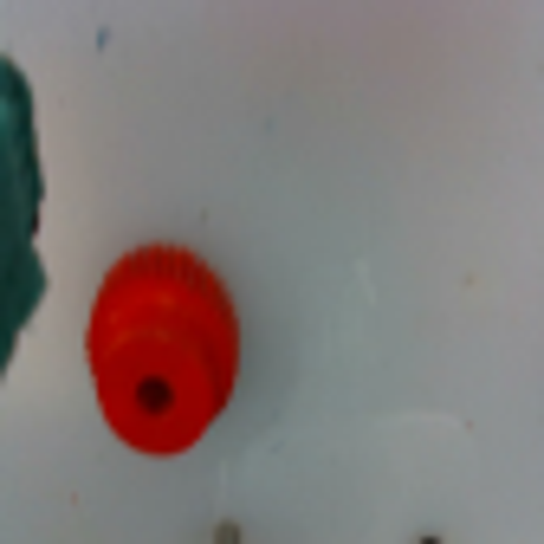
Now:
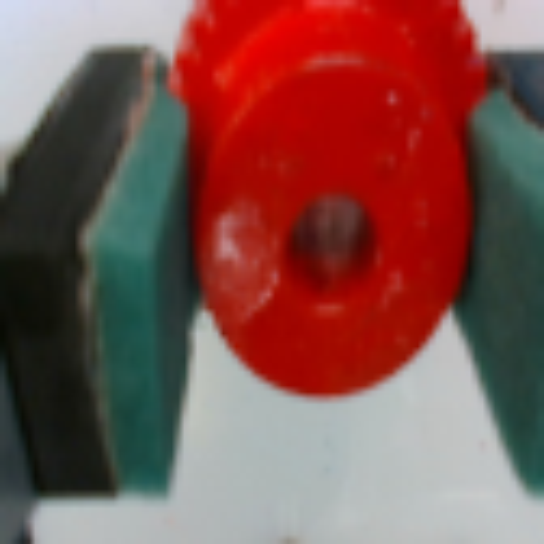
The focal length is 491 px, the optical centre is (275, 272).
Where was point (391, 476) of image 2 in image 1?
[309, 524]
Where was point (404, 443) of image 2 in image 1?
[320, 498]
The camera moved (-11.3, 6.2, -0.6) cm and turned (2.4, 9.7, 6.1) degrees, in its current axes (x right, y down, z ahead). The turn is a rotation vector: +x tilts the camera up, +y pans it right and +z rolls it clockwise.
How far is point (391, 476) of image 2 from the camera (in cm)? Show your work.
Same point in image 1: (309, 524)
Lens distortion: too large to triangulate
Depth by eye: about 39.9 cm
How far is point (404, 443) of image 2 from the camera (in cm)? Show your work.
Same point in image 1: (320, 498)
Lens distortion: too large to triangulate
Depth by eye: about 38.5 cm
